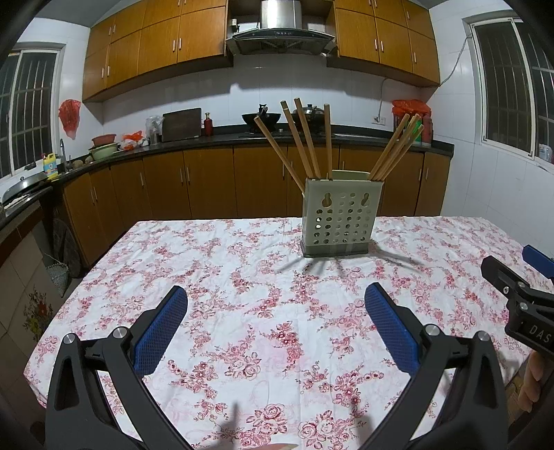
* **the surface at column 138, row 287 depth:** 29 cm
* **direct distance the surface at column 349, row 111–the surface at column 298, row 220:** 182 cm
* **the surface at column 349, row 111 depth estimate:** 180 cm
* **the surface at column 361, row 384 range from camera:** 16 cm
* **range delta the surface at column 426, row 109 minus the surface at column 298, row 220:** 103 cm
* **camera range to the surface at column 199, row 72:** 159 cm
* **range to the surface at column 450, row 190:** 150 cm
